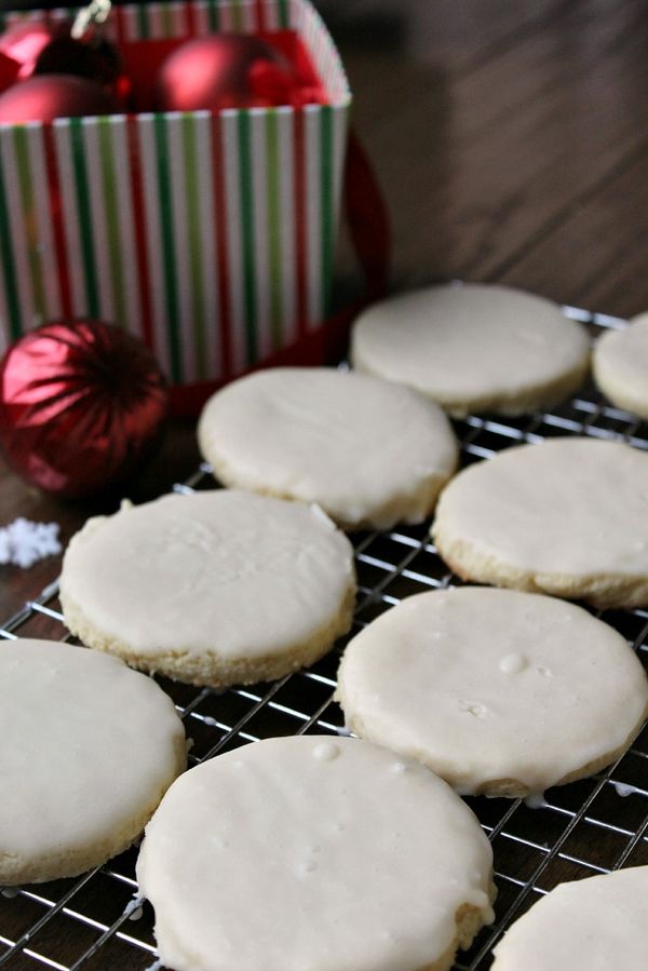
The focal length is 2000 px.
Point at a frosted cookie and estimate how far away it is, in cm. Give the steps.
Position in the image: (210, 585)
Edges: (61, 585), (354, 588)
Size in pixels = sqrt((354 - 61)^2 + (588 - 585)^2) = 293 px
Actual size: about 7.5 cm
Depth = focal length * actual size / size in pixels = 2000 * 7.5 / 293 = 51.2 cm
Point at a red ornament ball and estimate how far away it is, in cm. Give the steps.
Position in the image: (219, 73)
Edges: (156, 84), (288, 63)
Size in pixels = sqrt((288 - 156)^2 + (84 - 63)^2) = 134 px
Actual size: about 4.1 cm
Depth = focal length * actual size / size in pixels = 2000 * 4.1 / 134 = 61.2 cm
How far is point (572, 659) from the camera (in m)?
0.488
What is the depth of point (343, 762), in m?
0.459
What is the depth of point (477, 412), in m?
0.597
